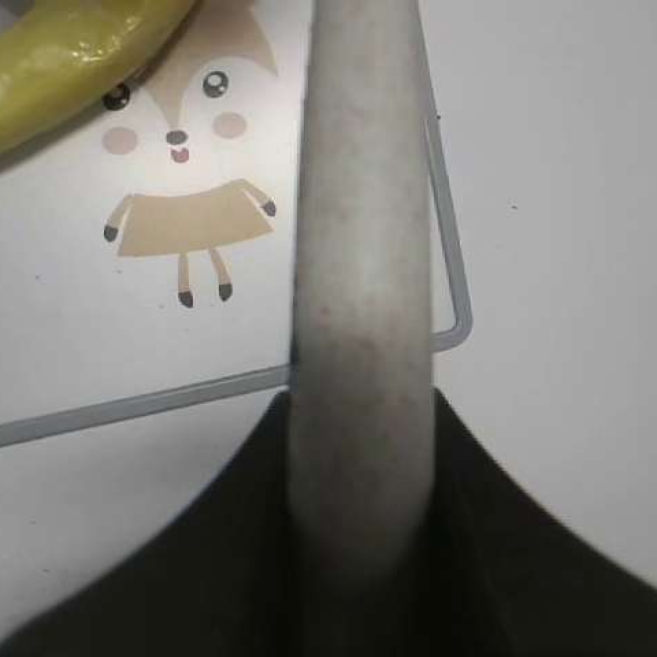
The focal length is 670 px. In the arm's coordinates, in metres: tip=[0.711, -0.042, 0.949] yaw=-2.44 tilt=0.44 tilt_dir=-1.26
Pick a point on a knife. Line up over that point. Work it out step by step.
Knife: pixel (359, 262)
Spot straight below the gripper: (360, 444)
Offset right in the picture ≈ -0.007 m
Offset up in the picture ≈ 0.031 m
Picture right, in the arm's axes = (cos(yaw), sin(yaw)) = (cos(-2.44), sin(-2.44)) = (-0.764, -0.645)
Picture up, in the arm's axes = (-sin(yaw), cos(yaw)) = (0.645, -0.764)
Move = offset right × picture right + offset up × picture up = -0.007 × (-0.764, -0.645) + 0.031 × (0.645, -0.764) = (0.025, -0.019) m
New position = tip + move = (0.711, -0.042) + (0.025, -0.019) = (0.736, -0.061) m
Length of the move = √(0.025² + (-0.019)²) = 0.031 m
Lined up before moving (within 0.02 m)? 0.031 ≥ 0.02, so no
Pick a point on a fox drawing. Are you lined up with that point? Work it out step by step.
Fox drawing: pixel (188, 205)
Spot straight below the gripper: (360, 444)
Offset right in the picture ≈ -0.038 m
Offset up in the picture ≈ 0.062 m
Picture right, in the arm's axes = (cos(yaw), sin(yaw)) = (cos(-2.44), sin(-2.44)) = (-0.764, -0.645)
Picture up, in the arm's axes = (-sin(yaw), cos(yaw)) = (0.645, -0.764)
Move = offset right × picture right + offset up × picture up = -0.038 × (-0.764, -0.645) + 0.062 × (0.645, -0.764) = (0.069, -0.023) m
New position = tip + move = (0.711, -0.042) + (0.069, -0.023) = (0.780, -0.065) m
Length of the move = √(0.069² + (-0.023)²) = 0.073 m
Lined up (within 0.02 m)? 0.073 ≥ 0.02, so no
